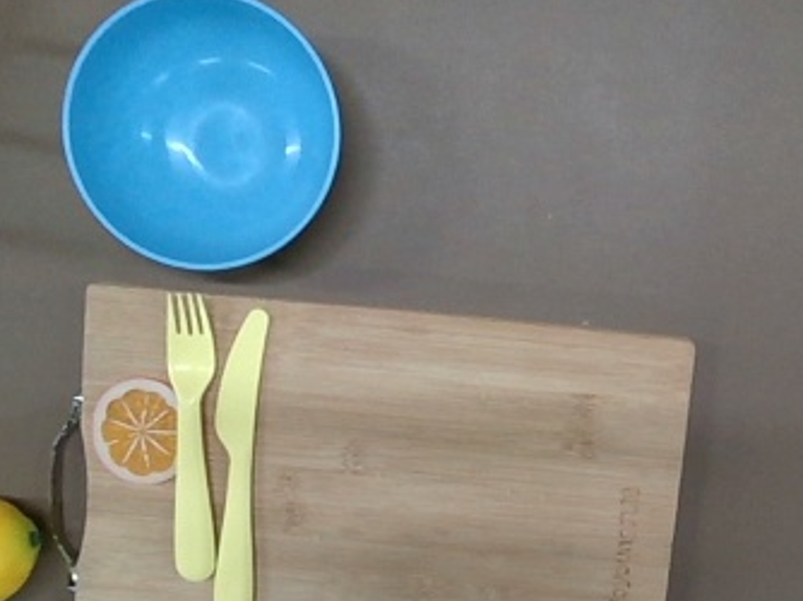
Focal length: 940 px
- Would the gripper, opening to 70 millimetres, be too small for the orange at (138, 412)? Answer yes or no.
- No
- Which horizontal direction in the frame leads the orange at (138, 412) to the cutting board at (470, 474)?
- Right
